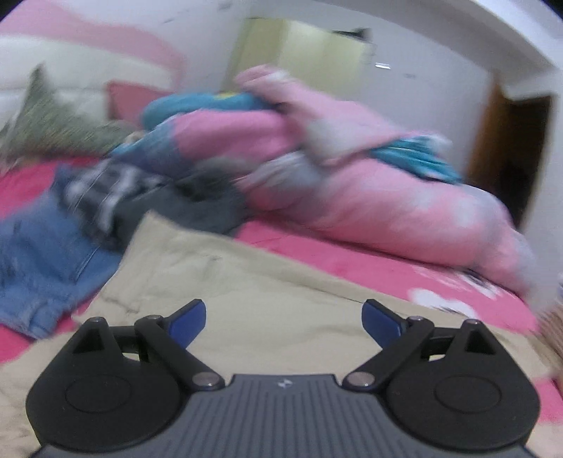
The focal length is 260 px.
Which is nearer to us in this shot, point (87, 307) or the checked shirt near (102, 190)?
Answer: It looks like point (87, 307) is nearer.
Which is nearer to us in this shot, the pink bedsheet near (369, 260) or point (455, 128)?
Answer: It looks like the pink bedsheet near (369, 260) is nearer.
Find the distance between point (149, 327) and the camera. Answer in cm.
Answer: Approximately 8cm.
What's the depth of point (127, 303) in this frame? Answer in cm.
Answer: 22cm.
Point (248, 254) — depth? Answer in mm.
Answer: Its depth is about 276mm.
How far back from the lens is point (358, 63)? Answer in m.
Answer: 1.82m from the camera.
